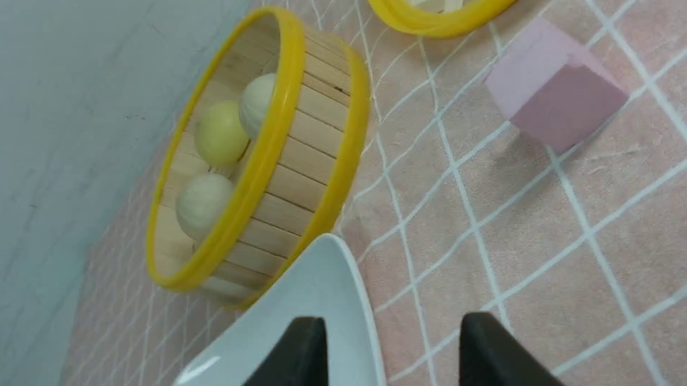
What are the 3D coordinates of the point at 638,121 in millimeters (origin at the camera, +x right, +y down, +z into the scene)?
(113, -27, 245)

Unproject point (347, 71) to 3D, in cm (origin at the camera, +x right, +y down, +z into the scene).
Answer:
(0.3, -8.4, 44.4)

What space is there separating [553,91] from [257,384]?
0.632ft

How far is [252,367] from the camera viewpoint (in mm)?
427

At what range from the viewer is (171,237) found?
542mm

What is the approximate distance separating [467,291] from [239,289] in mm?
202

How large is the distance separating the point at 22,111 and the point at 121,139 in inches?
5.35

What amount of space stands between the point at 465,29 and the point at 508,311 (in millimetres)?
171

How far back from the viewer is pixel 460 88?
0.354 m

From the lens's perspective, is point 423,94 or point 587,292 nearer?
point 587,292

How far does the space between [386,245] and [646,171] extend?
0.159m

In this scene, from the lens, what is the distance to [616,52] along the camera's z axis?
0.267 m

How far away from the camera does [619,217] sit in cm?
23.6

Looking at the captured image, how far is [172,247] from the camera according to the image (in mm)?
533

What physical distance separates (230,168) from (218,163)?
14mm

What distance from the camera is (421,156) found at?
362 millimetres

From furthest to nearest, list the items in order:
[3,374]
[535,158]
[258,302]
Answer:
[3,374] > [258,302] > [535,158]

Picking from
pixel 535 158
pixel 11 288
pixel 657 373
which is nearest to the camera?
pixel 657 373

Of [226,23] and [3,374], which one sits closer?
[226,23]

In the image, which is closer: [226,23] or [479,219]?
[479,219]

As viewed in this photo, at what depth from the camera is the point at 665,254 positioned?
0.216m

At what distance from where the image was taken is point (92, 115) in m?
0.955

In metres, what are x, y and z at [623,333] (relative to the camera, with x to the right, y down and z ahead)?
(0.096, 0.048, 0.219)
